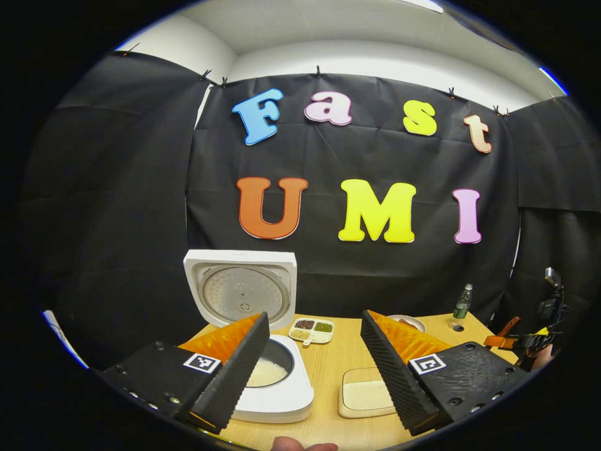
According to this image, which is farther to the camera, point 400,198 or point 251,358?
point 400,198

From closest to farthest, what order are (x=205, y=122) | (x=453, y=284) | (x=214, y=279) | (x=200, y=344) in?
(x=200, y=344) → (x=214, y=279) → (x=453, y=284) → (x=205, y=122)

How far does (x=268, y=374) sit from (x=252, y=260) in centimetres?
33.0

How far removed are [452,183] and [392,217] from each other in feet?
1.172

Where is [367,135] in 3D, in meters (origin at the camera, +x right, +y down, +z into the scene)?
(0.279, -0.450, 0.757)

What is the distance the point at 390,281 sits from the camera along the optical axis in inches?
30.20

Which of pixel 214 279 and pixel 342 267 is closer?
pixel 214 279

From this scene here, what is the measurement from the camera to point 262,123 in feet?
2.673

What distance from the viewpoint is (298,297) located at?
82.1 centimetres

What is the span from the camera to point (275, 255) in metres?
0.361

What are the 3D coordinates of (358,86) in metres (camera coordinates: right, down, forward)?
(0.257, -0.788, 0.733)

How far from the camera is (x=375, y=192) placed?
77.5 centimetres

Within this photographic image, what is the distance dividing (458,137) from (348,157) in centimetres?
58.7

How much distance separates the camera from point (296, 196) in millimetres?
822

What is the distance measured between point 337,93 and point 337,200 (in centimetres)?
61.4

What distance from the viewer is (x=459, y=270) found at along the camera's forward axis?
68.2 cm

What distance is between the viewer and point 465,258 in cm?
67.0

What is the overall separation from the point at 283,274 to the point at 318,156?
2.053ft

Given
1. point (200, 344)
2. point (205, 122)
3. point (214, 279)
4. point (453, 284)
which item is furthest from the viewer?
point (205, 122)

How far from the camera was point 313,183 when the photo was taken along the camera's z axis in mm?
811

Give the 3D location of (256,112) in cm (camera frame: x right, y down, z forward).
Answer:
(-22.8, -61.8, 81.0)

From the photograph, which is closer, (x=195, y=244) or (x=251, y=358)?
(x=251, y=358)

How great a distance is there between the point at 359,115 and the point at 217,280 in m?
0.897
